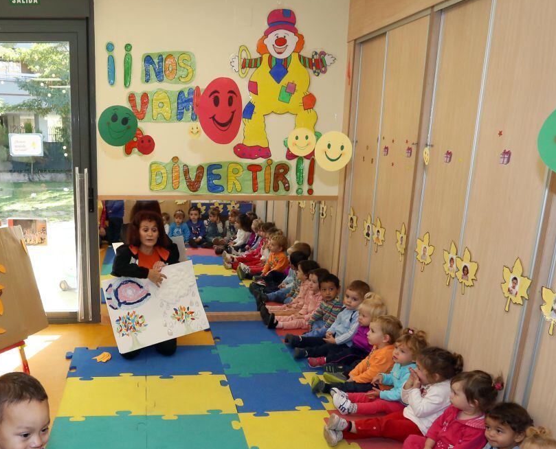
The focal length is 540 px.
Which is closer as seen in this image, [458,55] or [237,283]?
[458,55]

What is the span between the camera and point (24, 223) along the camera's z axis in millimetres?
5379

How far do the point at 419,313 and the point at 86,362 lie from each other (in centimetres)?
276

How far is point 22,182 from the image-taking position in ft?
17.4

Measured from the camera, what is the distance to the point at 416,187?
161 inches

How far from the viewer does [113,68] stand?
16.5 ft

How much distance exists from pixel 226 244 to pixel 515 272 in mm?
5589

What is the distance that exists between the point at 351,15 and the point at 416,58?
1396 millimetres

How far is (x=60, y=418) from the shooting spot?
11.9 ft

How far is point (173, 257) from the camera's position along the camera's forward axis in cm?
489

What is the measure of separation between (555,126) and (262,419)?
2.59 metres

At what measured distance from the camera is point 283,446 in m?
3.33

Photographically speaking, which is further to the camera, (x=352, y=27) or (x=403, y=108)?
(x=352, y=27)

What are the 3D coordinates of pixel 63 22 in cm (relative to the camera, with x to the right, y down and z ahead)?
(-196, -185, 510)

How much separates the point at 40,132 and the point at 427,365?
4.12 metres

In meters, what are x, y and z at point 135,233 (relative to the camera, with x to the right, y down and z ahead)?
(-1.23, 0.08, 4.69)

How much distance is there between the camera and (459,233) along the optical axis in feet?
11.4

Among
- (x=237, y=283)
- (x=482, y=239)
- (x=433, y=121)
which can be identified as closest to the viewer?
(x=482, y=239)

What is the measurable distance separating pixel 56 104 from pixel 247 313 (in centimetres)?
275

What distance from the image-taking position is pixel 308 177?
5.47 m

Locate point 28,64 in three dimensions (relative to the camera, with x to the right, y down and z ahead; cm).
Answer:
(-232, -148, 518)

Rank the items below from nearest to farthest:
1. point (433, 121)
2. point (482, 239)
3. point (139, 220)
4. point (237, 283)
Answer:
1. point (482, 239)
2. point (433, 121)
3. point (139, 220)
4. point (237, 283)

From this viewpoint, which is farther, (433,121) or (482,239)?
(433,121)
